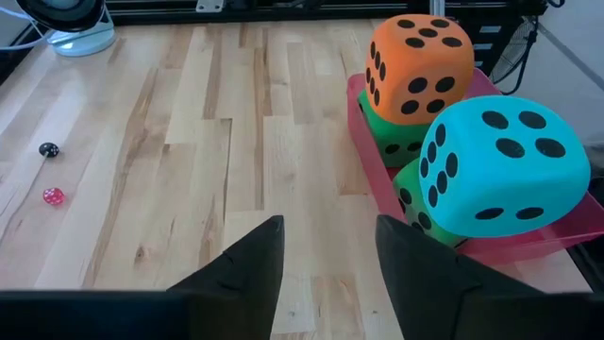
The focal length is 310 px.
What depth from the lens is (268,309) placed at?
0.078 meters

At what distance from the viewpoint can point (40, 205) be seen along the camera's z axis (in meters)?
0.341

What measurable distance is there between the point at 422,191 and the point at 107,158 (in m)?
0.374

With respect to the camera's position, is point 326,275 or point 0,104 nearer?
point 326,275

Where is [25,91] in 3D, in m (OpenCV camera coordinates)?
(-0.425, -0.124, 0.462)

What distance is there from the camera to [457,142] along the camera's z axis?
203 millimetres

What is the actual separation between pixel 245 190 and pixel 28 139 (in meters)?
0.307

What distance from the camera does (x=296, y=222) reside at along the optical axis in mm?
334

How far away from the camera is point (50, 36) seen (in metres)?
0.518

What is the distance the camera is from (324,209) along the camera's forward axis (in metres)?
0.345

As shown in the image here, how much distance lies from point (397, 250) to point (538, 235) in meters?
0.331

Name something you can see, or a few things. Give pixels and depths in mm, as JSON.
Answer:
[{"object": "teal die", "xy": [499, 165], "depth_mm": 183}, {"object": "green die", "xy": [414, 204], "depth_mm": 278}, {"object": "orange die", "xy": [421, 65], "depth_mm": 256}]

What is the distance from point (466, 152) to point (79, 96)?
1.719 feet

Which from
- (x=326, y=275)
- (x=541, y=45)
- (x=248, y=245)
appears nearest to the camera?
(x=248, y=245)

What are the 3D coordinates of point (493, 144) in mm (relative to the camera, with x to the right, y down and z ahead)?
(119, -18, 192)

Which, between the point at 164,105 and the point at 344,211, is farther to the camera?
the point at 164,105

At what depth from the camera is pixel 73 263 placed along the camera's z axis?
0.301 metres

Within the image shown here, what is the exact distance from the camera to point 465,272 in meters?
0.065
